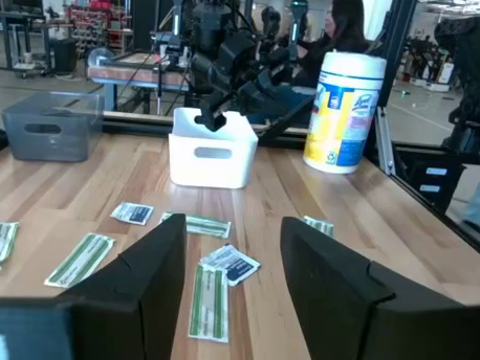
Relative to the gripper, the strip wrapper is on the left.
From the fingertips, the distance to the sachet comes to 27.2cm.
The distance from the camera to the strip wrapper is 32.4cm.
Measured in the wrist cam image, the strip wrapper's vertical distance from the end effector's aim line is 16.5cm down.
